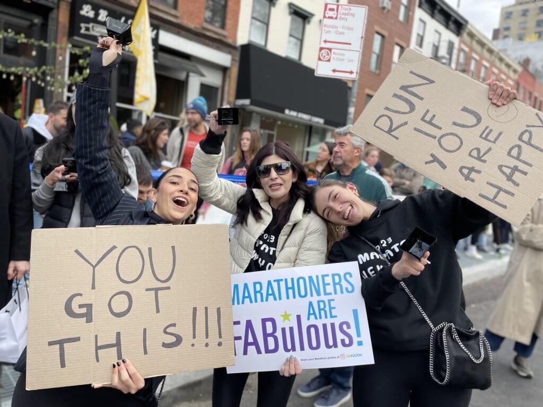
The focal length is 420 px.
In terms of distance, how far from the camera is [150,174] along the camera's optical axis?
12.7ft

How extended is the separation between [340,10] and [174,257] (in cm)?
384

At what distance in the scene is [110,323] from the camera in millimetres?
1558

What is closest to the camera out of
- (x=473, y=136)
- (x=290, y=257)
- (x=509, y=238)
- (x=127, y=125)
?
(x=473, y=136)

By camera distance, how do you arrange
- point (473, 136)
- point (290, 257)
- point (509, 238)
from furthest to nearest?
point (509, 238) → point (290, 257) → point (473, 136)

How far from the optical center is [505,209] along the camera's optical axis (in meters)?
1.69

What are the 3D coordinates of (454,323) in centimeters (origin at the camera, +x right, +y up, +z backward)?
(85, -56, -195)

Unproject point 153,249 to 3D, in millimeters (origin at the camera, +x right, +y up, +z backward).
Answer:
(-476, -185, -1680)

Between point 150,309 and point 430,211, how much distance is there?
53.4 inches

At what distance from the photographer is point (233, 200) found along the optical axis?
249cm

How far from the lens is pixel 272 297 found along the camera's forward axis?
2084 mm

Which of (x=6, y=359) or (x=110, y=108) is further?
(x=110, y=108)

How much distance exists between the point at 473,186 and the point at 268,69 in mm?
12360

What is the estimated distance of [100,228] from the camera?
160cm

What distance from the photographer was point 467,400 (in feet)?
6.44

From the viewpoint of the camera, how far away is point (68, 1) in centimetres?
928

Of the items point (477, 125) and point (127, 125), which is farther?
point (127, 125)

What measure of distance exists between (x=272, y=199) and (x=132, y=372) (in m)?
1.15

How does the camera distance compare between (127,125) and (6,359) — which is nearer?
(6,359)

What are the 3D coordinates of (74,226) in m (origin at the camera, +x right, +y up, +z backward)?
(-1.37, -0.16, -2.90)

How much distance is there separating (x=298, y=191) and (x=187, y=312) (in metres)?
0.97

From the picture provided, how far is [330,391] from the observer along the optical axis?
11.1ft

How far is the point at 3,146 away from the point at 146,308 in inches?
60.5
